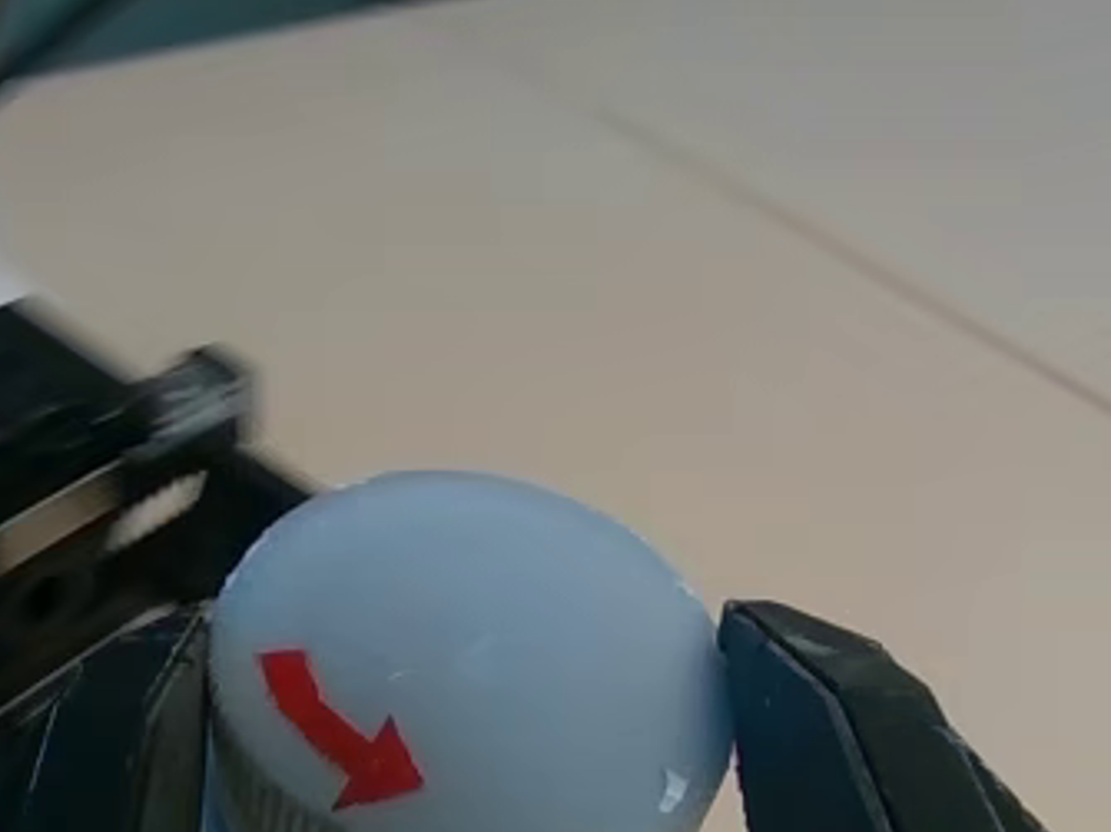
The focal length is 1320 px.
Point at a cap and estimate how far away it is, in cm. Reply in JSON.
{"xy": [469, 684], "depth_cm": 12.4}
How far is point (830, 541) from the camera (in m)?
0.456
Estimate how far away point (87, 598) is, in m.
0.208
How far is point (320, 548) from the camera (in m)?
0.133
